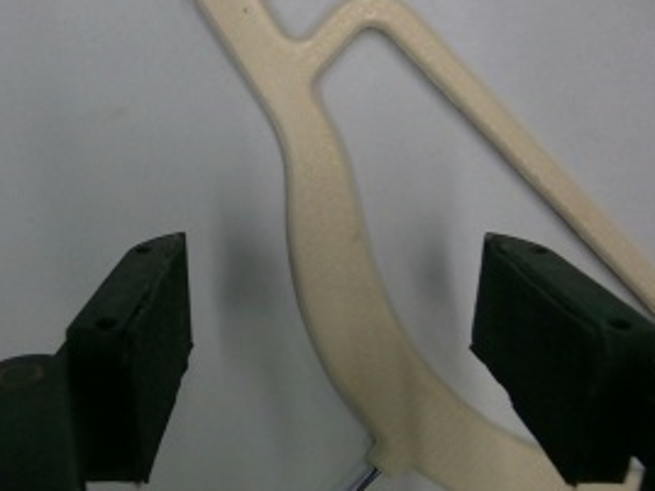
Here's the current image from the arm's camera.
So how far away from us is the spot at pixel [428, 252] in this picture? Report lengths in cm. Return JSON.
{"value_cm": 12.0}
So how far away from us is the spot at pixel [563, 201] in this picture? Report lengths in cm. Return JSON.
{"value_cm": 12.1}
So how far away from us is the spot at pixel [551, 401] in this picture? Report lengths in cm. Return JSON.
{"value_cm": 7.8}
So how far away from us is the spot at pixel [265, 125] in this picture? Report lengths in cm. Return JSON.
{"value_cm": 11.1}
So how far away from us is the spot at pixel [204, 160] in this picture? Report lengths in cm. Return JSON.
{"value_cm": 11.0}
